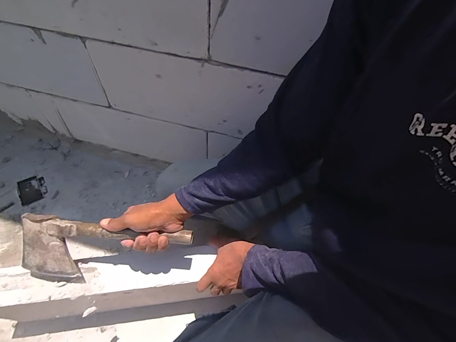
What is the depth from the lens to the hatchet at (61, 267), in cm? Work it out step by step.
Edges: (21, 222), (193, 241)
Actual span across the line of sight ≈ 32.5 cm
Apparent span = √((193 - 21)² + (241 - 222)²) = 173 px
Focal length ≈ 240 px
Depth = focal length × actual span / apparent span = 240 × 32.5 / 173 = 45.1 cm
